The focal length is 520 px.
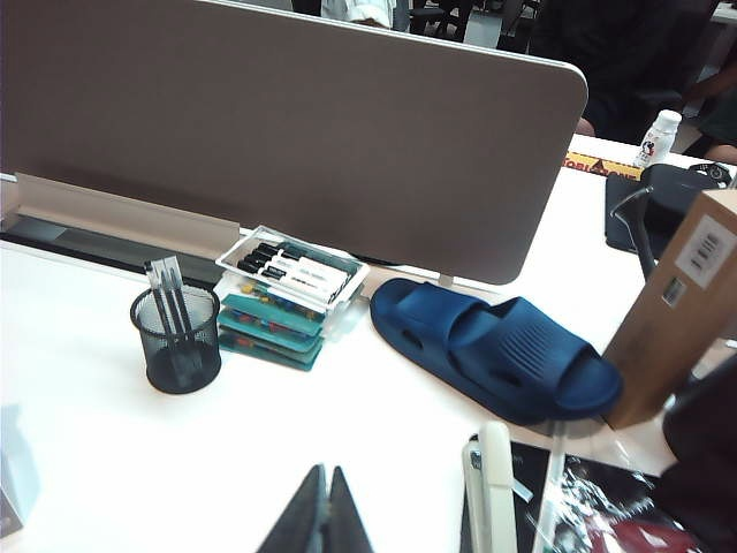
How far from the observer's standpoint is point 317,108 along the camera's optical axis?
67.5 centimetres

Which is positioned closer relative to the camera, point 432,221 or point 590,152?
point 432,221

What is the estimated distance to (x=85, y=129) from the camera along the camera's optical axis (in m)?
0.776

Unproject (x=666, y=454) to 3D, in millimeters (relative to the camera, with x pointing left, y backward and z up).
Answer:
(-339, -614, -210)

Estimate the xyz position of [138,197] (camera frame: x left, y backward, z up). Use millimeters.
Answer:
(376, -836, 123)

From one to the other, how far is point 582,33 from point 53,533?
243.3cm

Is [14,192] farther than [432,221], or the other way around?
[14,192]

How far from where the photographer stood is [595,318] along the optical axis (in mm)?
788

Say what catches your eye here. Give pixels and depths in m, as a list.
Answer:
- stapler (493, 485): 0.496 m

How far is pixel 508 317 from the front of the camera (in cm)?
59.4

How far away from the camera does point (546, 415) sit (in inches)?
22.82

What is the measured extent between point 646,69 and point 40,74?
7.628 feet

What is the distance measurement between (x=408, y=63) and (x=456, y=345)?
33.7 centimetres

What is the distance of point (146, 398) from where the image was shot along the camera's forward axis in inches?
23.30

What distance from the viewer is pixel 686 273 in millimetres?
516

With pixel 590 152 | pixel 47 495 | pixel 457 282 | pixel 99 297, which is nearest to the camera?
pixel 47 495

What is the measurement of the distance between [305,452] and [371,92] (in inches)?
16.86

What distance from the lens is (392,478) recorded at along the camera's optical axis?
1.801ft
